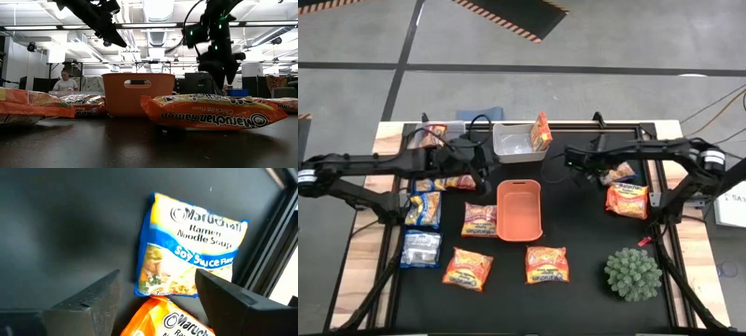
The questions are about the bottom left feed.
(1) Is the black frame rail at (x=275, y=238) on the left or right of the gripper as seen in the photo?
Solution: right
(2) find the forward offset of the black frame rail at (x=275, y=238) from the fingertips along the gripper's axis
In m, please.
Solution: approx. 0.138m
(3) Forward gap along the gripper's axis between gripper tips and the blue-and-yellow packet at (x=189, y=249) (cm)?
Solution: approx. 5.4cm
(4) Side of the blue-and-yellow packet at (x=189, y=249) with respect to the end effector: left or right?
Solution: right
